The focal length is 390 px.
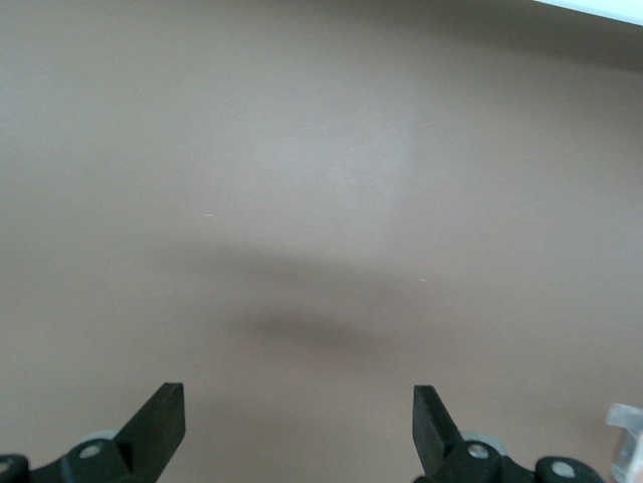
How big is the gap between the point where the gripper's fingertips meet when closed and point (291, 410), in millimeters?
370

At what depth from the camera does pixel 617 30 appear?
45.9cm

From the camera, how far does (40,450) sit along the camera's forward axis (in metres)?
0.504

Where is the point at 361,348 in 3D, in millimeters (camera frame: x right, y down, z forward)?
(46, 130, 495)

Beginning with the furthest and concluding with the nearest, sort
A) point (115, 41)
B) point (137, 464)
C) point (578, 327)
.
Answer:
point (578, 327) → point (115, 41) → point (137, 464)

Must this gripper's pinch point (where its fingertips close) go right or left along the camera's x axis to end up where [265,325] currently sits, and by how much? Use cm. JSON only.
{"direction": "left", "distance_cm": 6.4}

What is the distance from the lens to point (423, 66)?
46.2 cm

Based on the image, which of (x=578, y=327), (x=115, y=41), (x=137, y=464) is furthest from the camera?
(x=578, y=327)

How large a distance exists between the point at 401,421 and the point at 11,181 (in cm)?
57.1

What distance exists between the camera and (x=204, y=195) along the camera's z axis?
0.474 m

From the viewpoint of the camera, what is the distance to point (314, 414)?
502mm

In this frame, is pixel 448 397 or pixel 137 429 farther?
pixel 448 397

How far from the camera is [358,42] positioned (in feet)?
1.503

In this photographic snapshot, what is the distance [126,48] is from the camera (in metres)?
0.456

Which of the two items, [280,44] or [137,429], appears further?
[280,44]

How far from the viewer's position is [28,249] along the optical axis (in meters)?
0.478

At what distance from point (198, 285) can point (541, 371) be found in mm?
453

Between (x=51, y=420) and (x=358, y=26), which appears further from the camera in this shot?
(x=51, y=420)

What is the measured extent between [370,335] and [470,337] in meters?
0.129

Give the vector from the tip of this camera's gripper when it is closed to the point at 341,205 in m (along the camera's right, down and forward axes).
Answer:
(0.030, -0.111, 0.313)

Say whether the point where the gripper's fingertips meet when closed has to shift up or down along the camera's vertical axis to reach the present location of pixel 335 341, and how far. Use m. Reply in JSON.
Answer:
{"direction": "down", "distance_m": 0.059}

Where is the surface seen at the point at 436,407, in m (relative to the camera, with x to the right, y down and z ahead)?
(0.037, 0.054, 0.129)

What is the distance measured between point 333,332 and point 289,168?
0.691 ft

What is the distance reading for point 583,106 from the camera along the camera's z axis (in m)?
0.468

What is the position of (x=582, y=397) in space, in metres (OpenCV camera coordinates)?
(0.337, 0.199, 0.505)

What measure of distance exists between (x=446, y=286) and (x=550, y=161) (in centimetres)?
19.8

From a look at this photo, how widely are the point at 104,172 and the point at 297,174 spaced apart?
23.5 centimetres
